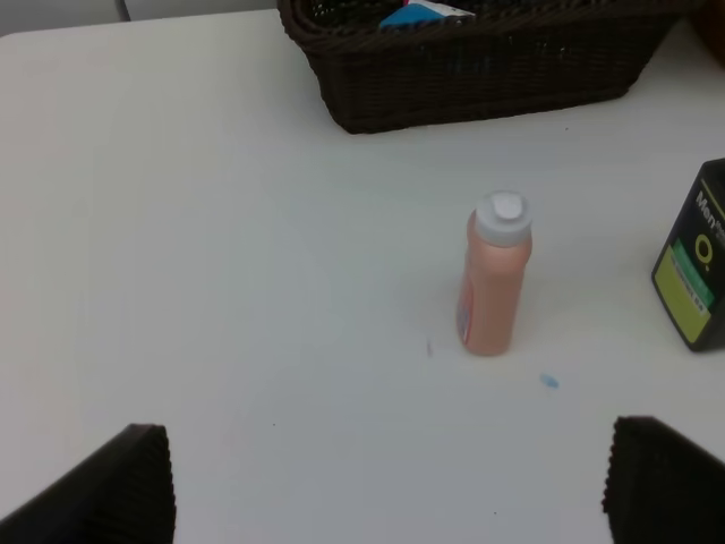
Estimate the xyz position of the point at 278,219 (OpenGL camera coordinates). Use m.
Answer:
(-0.067, 0.042, -0.506)

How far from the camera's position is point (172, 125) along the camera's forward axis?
581 millimetres

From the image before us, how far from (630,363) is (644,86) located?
284 mm

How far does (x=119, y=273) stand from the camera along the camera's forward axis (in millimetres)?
479

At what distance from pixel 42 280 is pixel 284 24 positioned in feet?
0.809

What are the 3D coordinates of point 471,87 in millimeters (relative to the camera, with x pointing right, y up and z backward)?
(80, 146, -535)

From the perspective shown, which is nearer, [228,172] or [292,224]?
[292,224]

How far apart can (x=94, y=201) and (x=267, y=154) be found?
0.136 m

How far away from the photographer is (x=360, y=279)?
466 mm

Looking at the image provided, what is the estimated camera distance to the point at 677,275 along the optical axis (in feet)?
1.345

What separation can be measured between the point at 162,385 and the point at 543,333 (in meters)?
0.236

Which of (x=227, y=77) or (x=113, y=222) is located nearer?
(x=113, y=222)

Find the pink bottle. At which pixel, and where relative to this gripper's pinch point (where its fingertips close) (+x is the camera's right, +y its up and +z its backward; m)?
[495,285], offset (0.063, 0.026, -0.238)

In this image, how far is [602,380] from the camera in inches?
16.04

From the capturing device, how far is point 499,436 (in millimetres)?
386

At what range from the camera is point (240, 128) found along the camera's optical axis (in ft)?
1.887

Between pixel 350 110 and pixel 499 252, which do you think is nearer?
pixel 499 252

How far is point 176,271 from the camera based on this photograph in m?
0.478
